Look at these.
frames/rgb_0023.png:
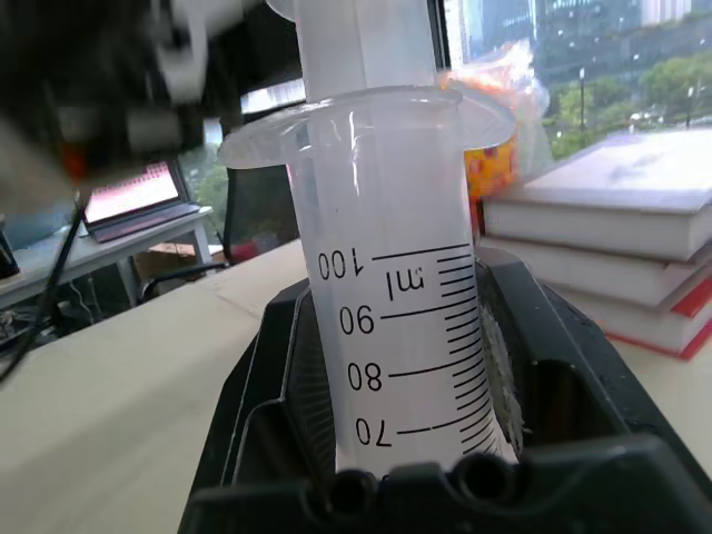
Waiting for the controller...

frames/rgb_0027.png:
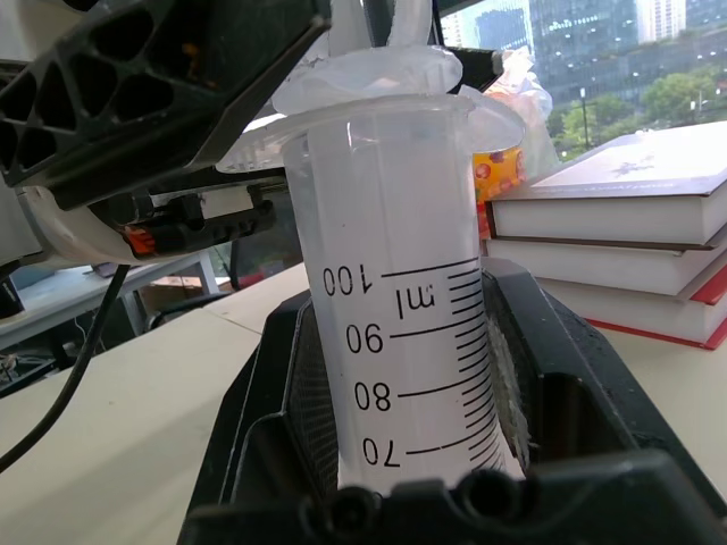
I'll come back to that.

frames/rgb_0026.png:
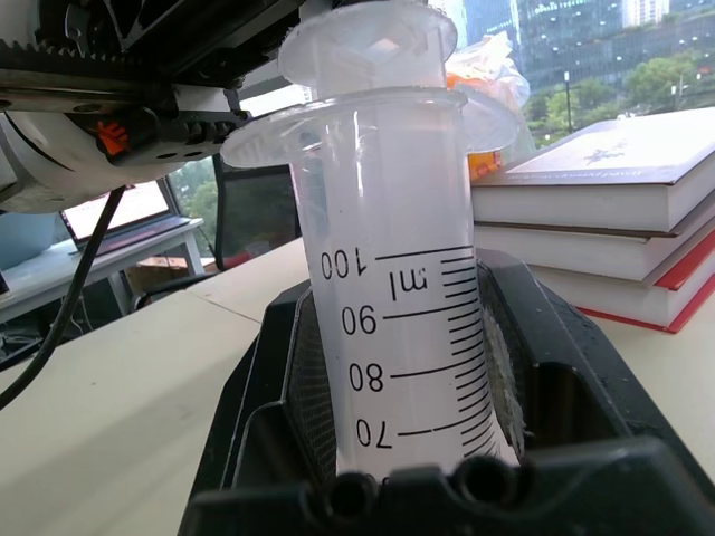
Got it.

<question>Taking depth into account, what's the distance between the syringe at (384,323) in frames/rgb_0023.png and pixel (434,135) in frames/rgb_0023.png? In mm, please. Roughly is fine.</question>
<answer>Going straight from the syringe at (384,323) in frames/rgb_0023.png to pixel (434,135) in frames/rgb_0023.png covers 36 mm.</answer>
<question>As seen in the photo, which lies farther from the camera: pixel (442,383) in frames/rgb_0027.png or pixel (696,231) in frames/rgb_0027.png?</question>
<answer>Seen from the camera, of pixel (442,383) in frames/rgb_0027.png and pixel (696,231) in frames/rgb_0027.png the further one is pixel (696,231) in frames/rgb_0027.png.</answer>
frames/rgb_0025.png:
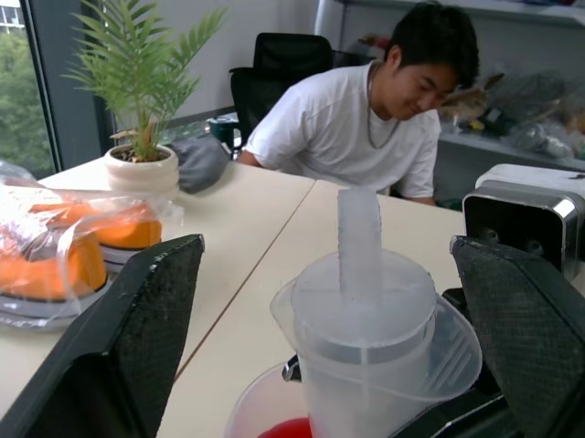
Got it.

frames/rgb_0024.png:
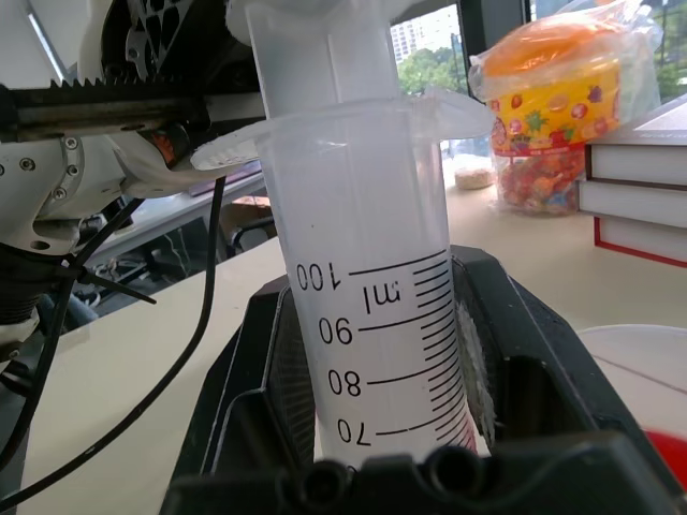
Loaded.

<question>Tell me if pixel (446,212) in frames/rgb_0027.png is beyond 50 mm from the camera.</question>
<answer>Yes.</answer>
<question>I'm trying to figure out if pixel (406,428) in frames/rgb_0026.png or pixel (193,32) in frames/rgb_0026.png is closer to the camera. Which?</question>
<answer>Comparing how far pixel (406,428) in frames/rgb_0026.png and pixel (193,32) in frames/rgb_0026.png are from the camera, the nearer is pixel (406,428) in frames/rgb_0026.png.</answer>
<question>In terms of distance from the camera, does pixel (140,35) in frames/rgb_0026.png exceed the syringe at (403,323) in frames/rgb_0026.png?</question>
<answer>Yes.</answer>
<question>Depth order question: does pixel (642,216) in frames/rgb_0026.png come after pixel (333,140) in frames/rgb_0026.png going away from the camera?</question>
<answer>Yes.</answer>
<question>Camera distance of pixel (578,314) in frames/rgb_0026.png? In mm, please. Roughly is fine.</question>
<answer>From the lens, pixel (578,314) in frames/rgb_0026.png is about 70 mm away.</answer>
